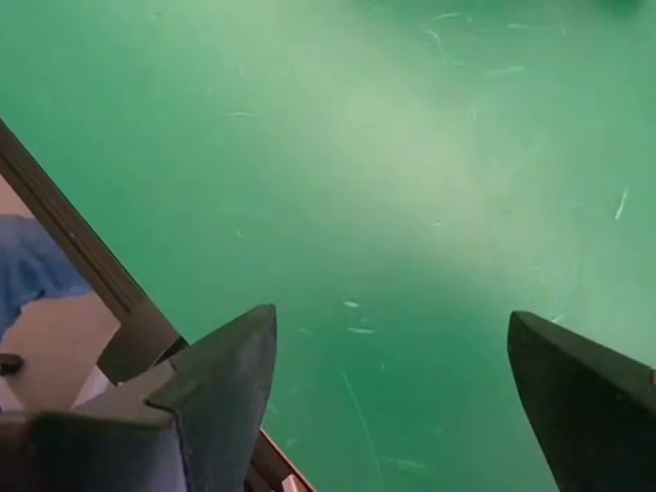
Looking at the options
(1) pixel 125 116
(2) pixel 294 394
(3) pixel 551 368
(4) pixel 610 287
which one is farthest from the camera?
(1) pixel 125 116

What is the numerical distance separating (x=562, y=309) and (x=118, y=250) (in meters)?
0.20

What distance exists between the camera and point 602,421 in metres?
0.07

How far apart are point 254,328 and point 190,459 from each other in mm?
31

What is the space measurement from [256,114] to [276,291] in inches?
3.20

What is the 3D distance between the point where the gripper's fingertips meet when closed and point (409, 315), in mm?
78

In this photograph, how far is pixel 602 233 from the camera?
0.17 meters

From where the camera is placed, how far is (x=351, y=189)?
0.19 m

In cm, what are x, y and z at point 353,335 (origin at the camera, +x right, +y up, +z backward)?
(1.1, -3.8, -18.9)

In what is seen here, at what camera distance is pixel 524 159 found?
0.18m

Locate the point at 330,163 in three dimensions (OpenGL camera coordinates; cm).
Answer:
(0.1, 3.6, -19.6)

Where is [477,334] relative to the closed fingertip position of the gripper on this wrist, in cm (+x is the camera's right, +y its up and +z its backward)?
(4.3, -1.7, -6.9)

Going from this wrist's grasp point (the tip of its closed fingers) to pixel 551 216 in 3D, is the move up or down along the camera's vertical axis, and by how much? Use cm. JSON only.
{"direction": "up", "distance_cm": 3.1}

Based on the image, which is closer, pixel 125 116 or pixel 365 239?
pixel 365 239

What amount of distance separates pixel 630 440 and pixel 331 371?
13.5cm

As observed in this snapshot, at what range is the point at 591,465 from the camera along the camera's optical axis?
0.07 meters

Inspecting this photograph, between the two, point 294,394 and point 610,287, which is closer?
point 610,287

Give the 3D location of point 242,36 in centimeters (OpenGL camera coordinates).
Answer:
(-3.9, 9.8, -21.0)

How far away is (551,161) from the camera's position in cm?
17.5

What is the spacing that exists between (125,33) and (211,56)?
0.160ft

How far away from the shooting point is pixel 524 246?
0.575 ft

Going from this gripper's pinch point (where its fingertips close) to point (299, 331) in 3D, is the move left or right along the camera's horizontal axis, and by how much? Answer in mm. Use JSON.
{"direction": "left", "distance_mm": 30}

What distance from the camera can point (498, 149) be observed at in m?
0.18

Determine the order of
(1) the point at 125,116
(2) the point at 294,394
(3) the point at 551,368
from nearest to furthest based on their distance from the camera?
1. (3) the point at 551,368
2. (2) the point at 294,394
3. (1) the point at 125,116

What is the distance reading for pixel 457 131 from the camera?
184 millimetres

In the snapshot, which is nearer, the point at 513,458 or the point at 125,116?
the point at 513,458

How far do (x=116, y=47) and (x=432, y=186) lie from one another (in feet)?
0.56
